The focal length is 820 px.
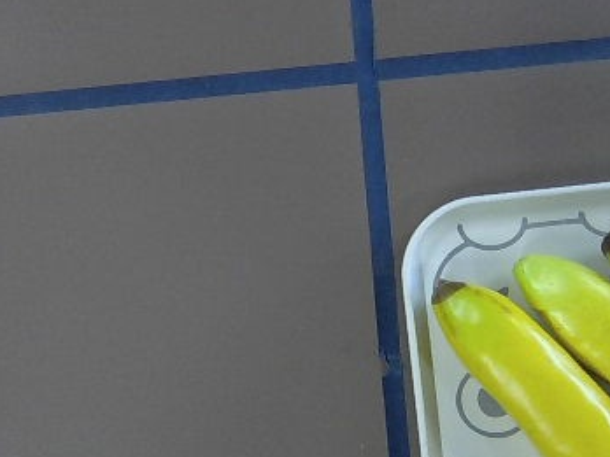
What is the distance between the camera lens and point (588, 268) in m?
0.362

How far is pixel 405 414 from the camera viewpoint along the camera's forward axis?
0.377 meters

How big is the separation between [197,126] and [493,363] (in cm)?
16.9

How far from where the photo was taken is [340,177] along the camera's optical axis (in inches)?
14.99

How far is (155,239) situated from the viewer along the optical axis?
0.377m

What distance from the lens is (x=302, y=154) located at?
14.98 inches

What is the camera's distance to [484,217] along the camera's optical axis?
0.380 m

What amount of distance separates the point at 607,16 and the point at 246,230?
19.0cm

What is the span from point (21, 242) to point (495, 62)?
23.4cm

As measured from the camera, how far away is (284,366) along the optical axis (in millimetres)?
376

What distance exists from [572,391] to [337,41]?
186mm

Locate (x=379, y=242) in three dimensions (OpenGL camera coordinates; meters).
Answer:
(0.034, -0.007, -0.380)

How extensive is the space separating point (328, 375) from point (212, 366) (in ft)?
0.177

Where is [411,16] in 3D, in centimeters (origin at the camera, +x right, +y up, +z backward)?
(4.8, 9.7, -38.4)

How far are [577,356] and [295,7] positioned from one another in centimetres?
20.0

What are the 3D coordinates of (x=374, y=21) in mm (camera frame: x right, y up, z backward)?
(31, 95, -384)

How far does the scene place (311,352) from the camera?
0.377 m

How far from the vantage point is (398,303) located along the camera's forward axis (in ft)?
1.246
